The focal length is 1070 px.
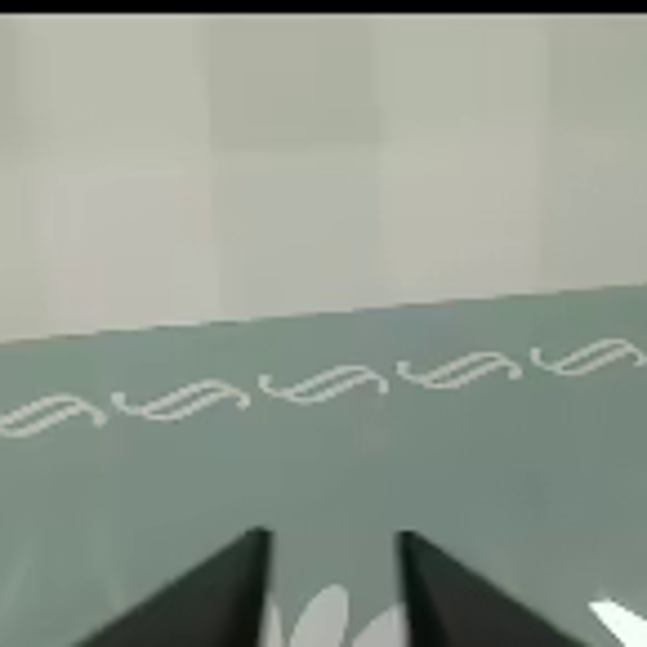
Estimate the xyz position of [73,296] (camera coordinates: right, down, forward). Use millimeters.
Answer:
(-57, -6, 248)

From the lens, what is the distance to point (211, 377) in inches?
10.20

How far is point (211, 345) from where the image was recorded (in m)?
0.257

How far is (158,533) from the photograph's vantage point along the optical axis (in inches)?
10.50

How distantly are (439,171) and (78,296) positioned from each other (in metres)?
0.089

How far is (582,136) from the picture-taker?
0.261 m

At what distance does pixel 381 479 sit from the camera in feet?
0.900

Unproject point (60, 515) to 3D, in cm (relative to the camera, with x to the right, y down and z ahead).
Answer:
(-6.4, 4.7, 26.1)

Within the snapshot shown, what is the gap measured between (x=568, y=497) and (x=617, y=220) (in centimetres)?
7.5

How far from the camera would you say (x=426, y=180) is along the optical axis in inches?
10.10

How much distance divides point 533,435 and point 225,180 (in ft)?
0.339

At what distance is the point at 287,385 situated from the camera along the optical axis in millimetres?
263

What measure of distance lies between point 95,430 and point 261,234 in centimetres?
6.1

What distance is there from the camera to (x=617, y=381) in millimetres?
279

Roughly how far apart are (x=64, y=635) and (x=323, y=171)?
13.3 centimetres

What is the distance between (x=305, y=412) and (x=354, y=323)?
0.084 ft

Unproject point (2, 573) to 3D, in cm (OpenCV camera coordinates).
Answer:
(-7.9, 6.1, 26.2)

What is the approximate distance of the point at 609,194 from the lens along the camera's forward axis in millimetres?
266
